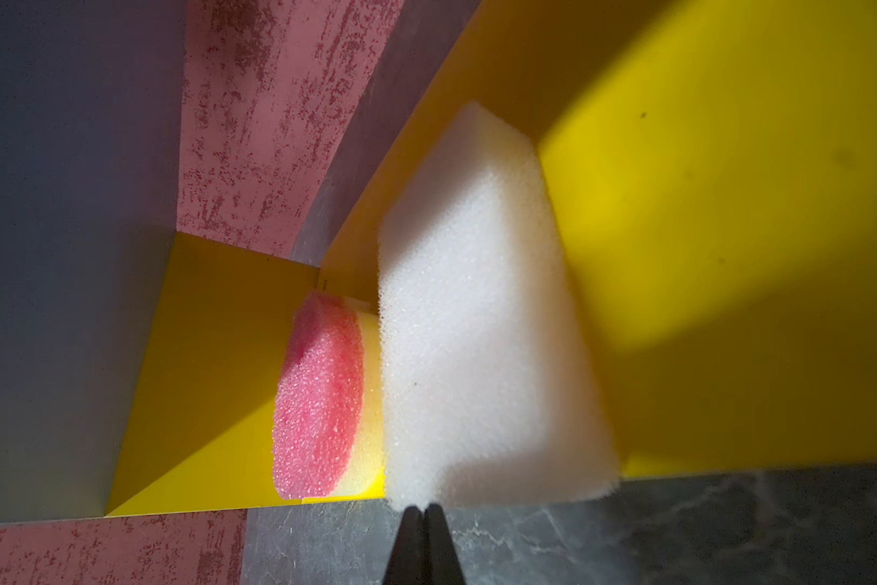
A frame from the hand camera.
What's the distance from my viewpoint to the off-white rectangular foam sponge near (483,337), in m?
about 0.095 meters

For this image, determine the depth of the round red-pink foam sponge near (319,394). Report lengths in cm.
about 16.4 centimeters

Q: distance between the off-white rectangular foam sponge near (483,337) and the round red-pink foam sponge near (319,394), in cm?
about 9.6 centimeters

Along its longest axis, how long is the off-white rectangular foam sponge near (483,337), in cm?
about 10.6 centimeters

